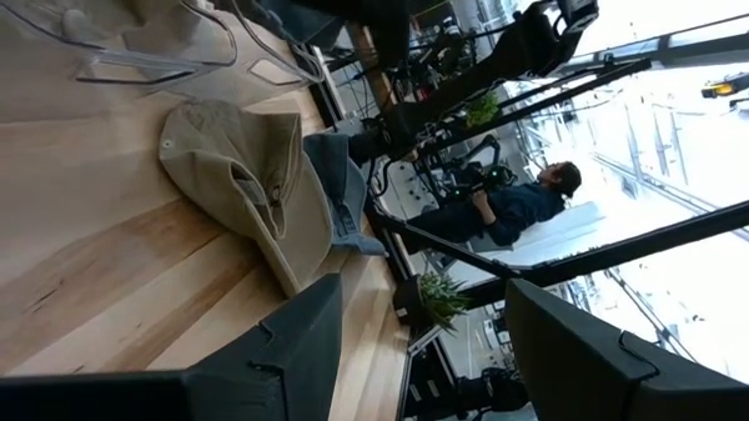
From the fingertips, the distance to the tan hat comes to 11.2 in.
